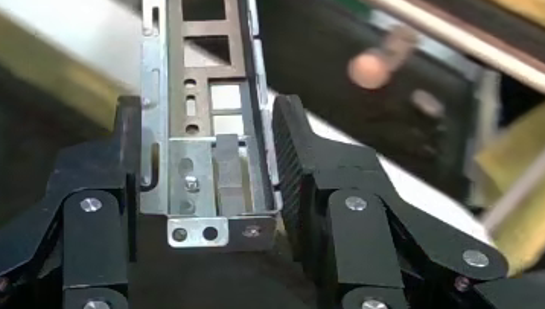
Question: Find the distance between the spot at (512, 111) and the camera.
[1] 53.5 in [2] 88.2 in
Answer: 1

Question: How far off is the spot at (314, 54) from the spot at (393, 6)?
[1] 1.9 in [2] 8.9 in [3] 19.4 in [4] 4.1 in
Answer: 3

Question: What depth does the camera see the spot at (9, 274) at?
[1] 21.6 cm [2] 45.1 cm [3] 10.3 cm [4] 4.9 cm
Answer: 3

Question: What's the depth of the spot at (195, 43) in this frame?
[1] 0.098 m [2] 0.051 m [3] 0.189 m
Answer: 3

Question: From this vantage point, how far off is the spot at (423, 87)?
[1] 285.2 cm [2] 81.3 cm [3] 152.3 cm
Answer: 3

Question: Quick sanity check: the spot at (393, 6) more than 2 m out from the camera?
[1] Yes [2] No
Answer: 2

